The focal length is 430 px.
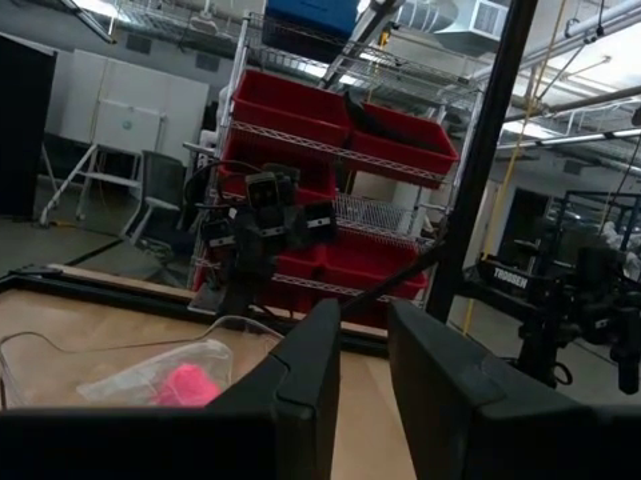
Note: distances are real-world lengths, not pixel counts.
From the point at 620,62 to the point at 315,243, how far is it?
14.850 ft

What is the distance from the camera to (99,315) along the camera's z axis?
2.143ft

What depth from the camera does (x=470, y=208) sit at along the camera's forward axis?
749 mm

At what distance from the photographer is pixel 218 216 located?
0.634 metres

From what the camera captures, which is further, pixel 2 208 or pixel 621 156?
pixel 621 156

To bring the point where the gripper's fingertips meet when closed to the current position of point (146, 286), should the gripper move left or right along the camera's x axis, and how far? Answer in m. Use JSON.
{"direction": "left", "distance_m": 0.326}

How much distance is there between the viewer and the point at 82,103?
13.775 ft

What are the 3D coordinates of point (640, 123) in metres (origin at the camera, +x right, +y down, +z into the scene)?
(3.214, -1.175, 4.280)

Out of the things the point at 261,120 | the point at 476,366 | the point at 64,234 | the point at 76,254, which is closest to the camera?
the point at 476,366

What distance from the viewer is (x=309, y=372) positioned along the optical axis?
6.7cm

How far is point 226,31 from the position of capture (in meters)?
4.164

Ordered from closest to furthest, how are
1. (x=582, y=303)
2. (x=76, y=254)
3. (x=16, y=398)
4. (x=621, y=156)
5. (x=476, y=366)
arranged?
(x=476, y=366), (x=16, y=398), (x=582, y=303), (x=76, y=254), (x=621, y=156)

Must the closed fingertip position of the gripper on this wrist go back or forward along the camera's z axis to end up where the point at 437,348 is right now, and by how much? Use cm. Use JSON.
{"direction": "back", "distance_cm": 3.3}

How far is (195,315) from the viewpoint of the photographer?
72.1 cm

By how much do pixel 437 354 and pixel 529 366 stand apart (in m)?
0.902

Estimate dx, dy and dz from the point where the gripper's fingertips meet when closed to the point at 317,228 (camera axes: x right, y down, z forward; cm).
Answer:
(-1.6, -3.6, 51.8)

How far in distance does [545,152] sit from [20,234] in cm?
524.3

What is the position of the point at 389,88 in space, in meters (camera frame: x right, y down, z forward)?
(0.693, -1.528, 4.359)

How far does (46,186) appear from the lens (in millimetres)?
4205

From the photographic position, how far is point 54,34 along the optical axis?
4.152 meters

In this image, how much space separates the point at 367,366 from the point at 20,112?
4.129 metres

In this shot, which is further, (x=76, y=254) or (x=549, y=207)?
(x=549, y=207)

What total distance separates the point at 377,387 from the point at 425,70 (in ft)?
13.312

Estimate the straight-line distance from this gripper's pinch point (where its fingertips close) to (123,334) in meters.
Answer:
0.590

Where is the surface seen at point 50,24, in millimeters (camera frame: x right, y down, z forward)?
(-2581, -2059, 4128)

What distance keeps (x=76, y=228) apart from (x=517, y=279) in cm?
409.3

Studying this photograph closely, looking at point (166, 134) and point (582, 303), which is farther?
point (166, 134)
